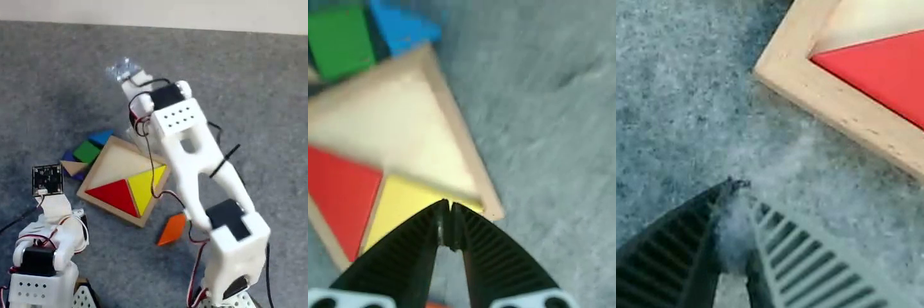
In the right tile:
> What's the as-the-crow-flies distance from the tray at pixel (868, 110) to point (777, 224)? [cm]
4.0 cm
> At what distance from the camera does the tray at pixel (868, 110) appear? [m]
0.136 m
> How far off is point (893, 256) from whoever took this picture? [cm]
14.3 cm
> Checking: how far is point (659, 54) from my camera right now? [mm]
140 mm
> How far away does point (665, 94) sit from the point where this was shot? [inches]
5.5 in
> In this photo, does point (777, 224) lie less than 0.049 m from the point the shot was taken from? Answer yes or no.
no
